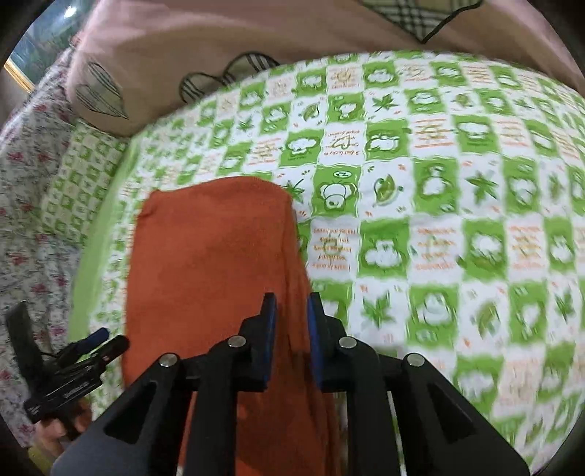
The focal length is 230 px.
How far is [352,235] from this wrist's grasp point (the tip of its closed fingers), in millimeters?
62

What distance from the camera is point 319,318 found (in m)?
0.094

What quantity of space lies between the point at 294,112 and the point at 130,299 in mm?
254

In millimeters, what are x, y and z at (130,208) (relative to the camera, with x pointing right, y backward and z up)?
(-256, -290, 52)

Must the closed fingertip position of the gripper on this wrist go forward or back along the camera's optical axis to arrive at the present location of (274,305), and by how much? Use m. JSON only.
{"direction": "back", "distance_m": 0.024}

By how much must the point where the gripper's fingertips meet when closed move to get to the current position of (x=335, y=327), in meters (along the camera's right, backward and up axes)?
(0.018, 0.041, 0.001)

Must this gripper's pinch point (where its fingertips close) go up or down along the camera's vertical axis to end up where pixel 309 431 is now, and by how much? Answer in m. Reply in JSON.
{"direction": "down", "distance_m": 0.076}

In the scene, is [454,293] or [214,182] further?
[214,182]

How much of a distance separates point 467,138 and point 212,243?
206 millimetres

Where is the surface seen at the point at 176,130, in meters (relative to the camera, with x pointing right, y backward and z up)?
(-0.173, -0.281, 0.169)

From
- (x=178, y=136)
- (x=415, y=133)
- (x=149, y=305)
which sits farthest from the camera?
(x=178, y=136)

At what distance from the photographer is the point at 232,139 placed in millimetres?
221

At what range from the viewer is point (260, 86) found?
21.7 cm

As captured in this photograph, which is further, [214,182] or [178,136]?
[178,136]

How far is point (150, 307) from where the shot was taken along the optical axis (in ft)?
0.559

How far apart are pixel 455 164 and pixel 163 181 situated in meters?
0.324

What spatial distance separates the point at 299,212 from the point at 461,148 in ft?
0.440

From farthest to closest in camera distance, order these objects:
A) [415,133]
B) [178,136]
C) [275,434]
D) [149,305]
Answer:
[178,136] → [149,305] → [415,133] → [275,434]

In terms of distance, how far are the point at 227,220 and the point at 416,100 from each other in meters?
0.188

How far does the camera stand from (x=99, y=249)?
0.325 meters

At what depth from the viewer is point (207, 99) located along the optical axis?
0.261m

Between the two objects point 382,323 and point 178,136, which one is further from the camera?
point 178,136

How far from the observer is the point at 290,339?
0.119 meters

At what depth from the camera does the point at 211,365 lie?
63 millimetres

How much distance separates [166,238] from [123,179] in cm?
29.7

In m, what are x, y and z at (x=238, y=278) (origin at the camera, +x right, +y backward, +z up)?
(-0.035, -0.145, -0.024)

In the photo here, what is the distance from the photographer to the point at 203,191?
7.04 inches
